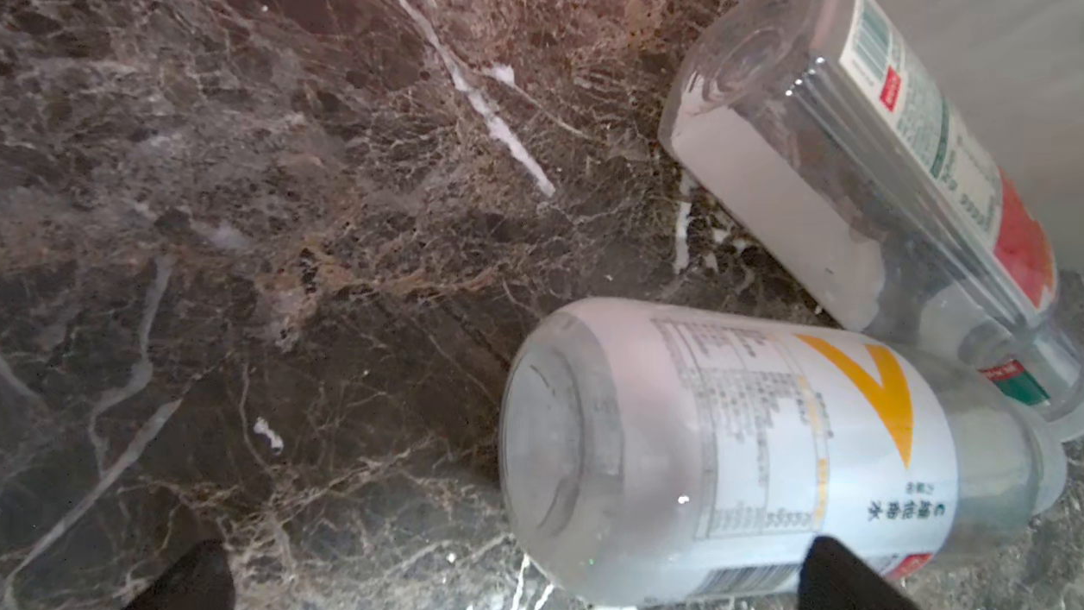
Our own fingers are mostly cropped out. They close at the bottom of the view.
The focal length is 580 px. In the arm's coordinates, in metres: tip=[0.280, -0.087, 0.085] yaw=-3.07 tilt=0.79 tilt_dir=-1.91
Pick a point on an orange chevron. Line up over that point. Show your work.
Orange chevron: at (892, 396)
Spot straight below the gripper: (402, 500)
Error right in the image ≈ 0.109 m
Error up in the image ≈ 0.025 m
Image right, in the arm's axes = (cos(yaw), sin(yaw)) = (cos(-3.07), sin(-3.07)) = (-0.997, -0.072)
Image up, in the arm's axes = (-sin(yaw), cos(yaw)) = (0.072, -0.997)
Move = error right × image right + error up × image up = 0.109 × (-0.997, -0.072) + 0.025 × (0.072, -0.997) = (-0.107, -0.033) m
Goal = tip + move = (0.280, -0.087) + (-0.107, -0.033) = (0.173, -0.120) m
Distance to move = √((-0.107)² + (-0.033)²) = 0.112 m
Lined up before the move (within 0.02 m)? 0.112 ≥ 0.02, so no
